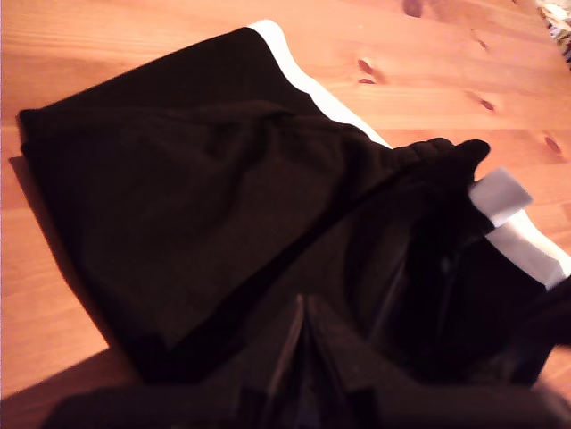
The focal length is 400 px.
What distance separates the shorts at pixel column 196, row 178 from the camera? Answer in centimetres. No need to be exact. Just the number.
25
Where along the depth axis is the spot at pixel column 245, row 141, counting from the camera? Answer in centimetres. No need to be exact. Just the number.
28
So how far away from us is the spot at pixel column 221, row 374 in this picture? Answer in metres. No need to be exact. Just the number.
0.08
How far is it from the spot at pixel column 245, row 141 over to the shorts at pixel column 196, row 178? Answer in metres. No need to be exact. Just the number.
0.05
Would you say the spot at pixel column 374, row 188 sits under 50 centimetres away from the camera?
yes
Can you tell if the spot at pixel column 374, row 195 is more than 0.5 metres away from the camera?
no
